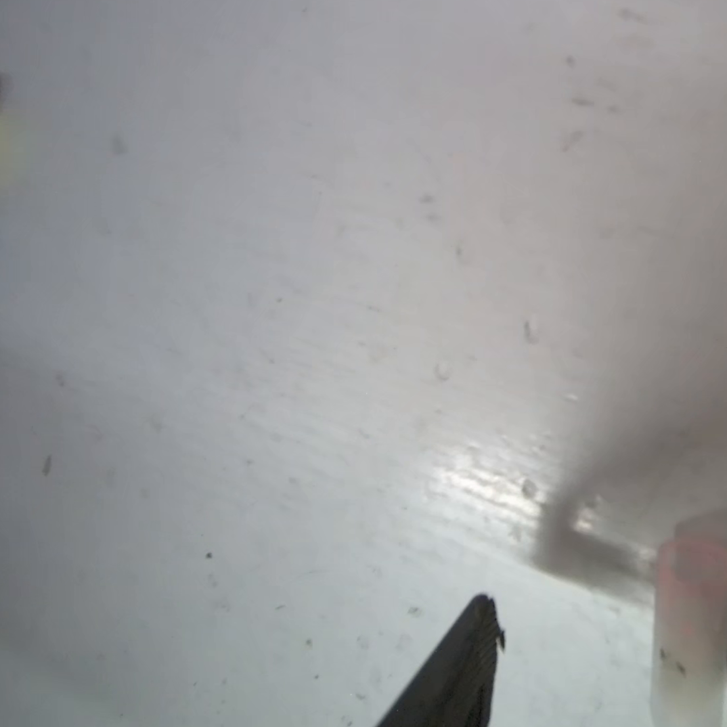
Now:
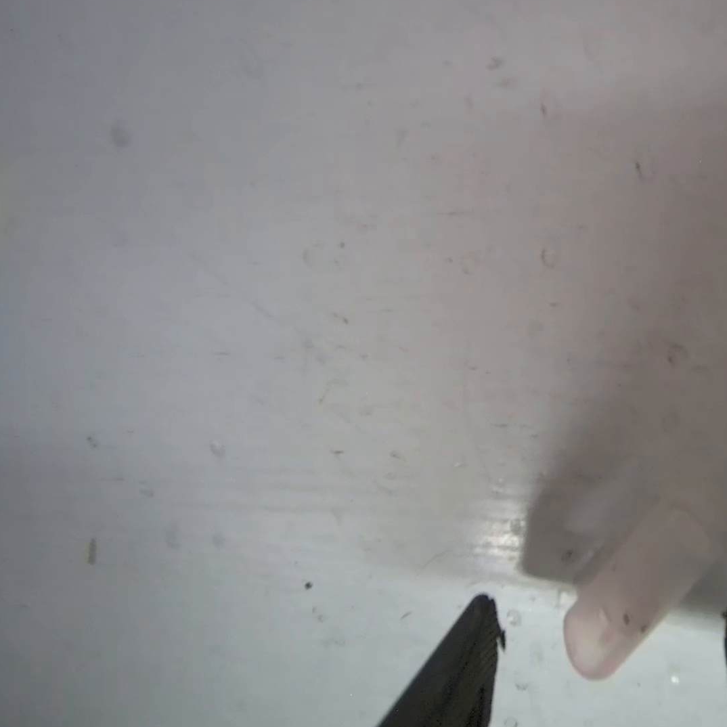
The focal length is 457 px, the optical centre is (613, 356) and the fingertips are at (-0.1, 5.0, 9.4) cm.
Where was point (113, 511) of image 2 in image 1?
[67, 441]
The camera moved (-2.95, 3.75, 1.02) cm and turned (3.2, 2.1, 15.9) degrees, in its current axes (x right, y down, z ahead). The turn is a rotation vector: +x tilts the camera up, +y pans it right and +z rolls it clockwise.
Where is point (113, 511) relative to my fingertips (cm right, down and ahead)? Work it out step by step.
Same point in image 1: (67, 441)
Lens distortion: small
Corrected for the turn = (67, 441) rotated by (-3.2, -2.1, -15.9) degrees = (63, 632)
Parallax in y = 632 - 511 = 121 px
Pixels from centre = 632 - 356 = 276 px
Depth = (focal length × move down - pixels from centre × move ahead) / parallax = (457 × 3.75 - 276 × 1.02) / 121 = (1713.75 - 281.52) / 121 = 1432.23 / 121 = 11.8 cm
Right of the camera ≈ -13.0 cm
Down from the camera ≈ 3.8 cm
Offset = (right, down, depth) - fingertips = (-13.0, 3.8, 11.8) - (-0.1, 5.0, 9.4) = (-12.9, -1.2, 2.4) cm
If I closed now, would that point be between the fingertips? no
